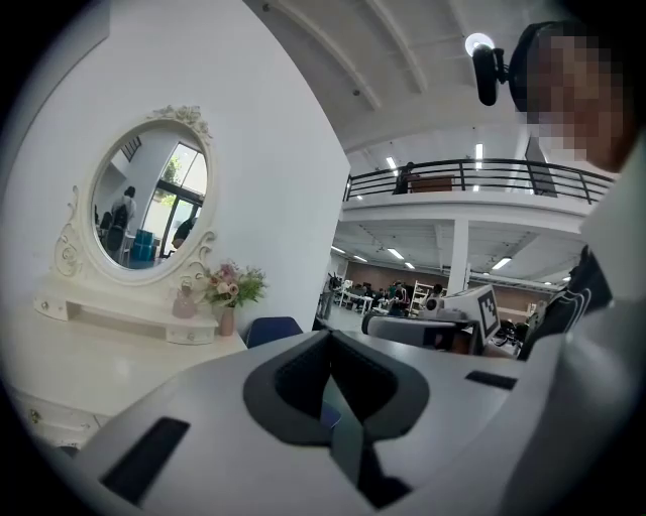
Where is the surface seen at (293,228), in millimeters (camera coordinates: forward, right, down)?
(831, -173, -160)

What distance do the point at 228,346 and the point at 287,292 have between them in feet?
1.400

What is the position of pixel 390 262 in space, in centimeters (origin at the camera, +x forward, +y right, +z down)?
(564.6, 256.3, 22.7)

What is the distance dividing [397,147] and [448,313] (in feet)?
19.053

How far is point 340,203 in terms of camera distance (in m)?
1.134

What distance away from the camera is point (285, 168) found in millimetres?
736

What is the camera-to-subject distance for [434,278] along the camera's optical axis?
5.256 metres

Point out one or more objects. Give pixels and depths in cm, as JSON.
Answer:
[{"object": "pink container", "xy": [186, 301], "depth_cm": 45.2}]

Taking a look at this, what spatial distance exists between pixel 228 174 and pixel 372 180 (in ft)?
13.422

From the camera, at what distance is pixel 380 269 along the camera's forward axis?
6.075 m

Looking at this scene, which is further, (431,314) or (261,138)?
(261,138)

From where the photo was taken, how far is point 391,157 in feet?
14.835

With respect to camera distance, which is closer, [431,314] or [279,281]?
[431,314]

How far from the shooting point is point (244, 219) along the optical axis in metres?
0.623

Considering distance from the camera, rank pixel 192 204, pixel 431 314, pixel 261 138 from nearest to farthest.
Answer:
pixel 431 314 < pixel 192 204 < pixel 261 138

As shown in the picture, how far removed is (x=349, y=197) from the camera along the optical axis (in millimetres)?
4042

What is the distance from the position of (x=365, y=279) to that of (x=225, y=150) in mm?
5978

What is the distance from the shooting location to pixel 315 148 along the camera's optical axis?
0.869m
